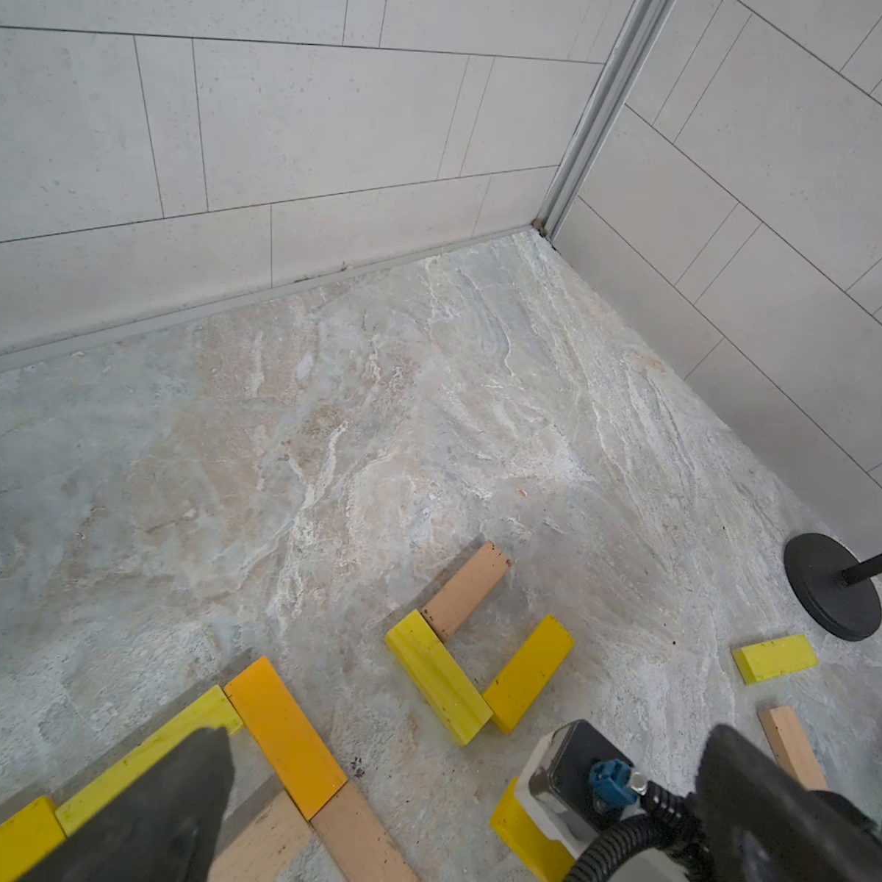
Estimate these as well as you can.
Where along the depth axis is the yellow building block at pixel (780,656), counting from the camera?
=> Maybe 18.3 in.
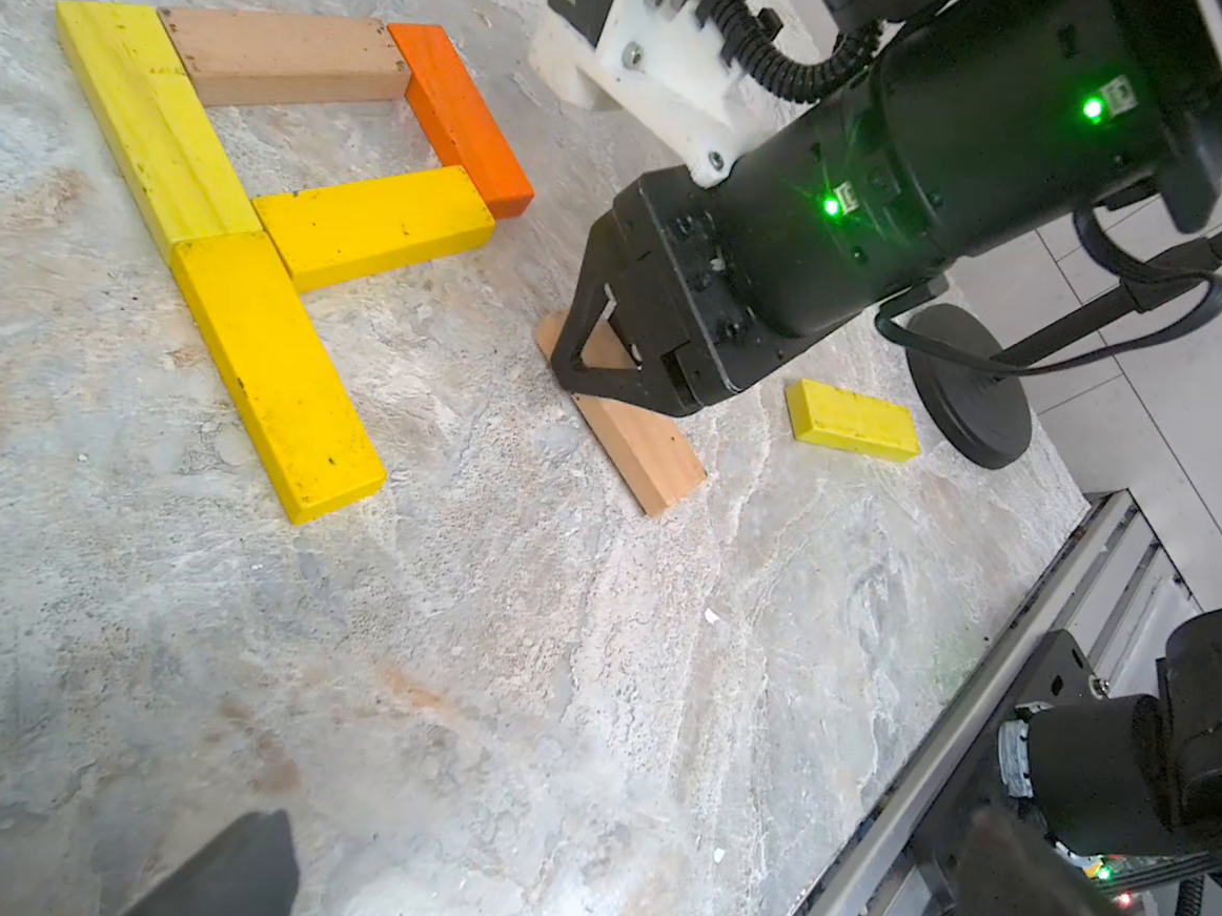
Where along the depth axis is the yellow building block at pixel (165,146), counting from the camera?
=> Maybe 9.1 in.
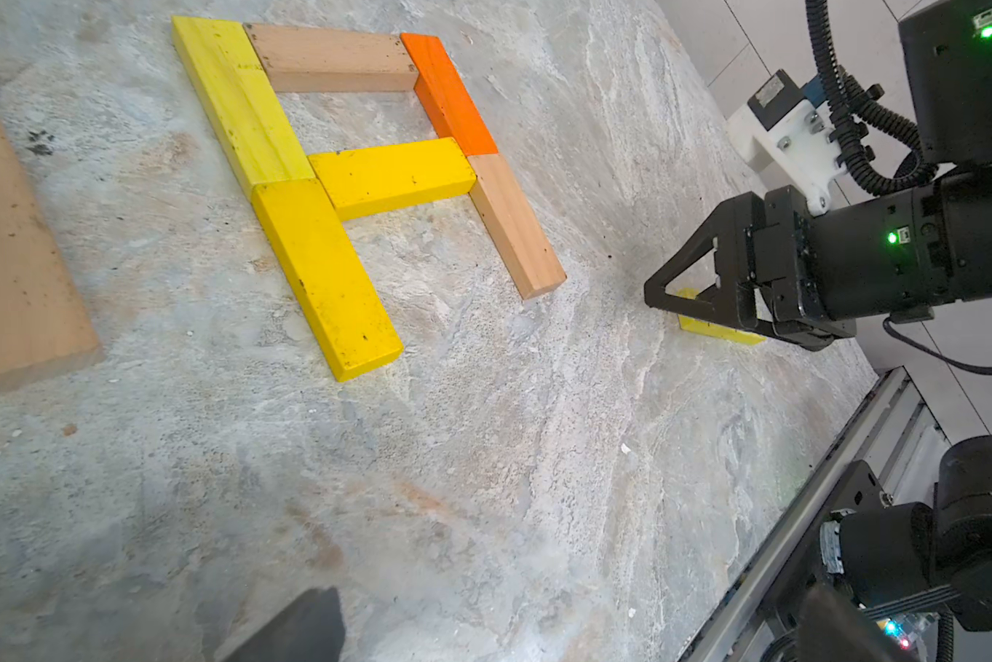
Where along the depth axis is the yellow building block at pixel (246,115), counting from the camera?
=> Maybe 9.0 in.
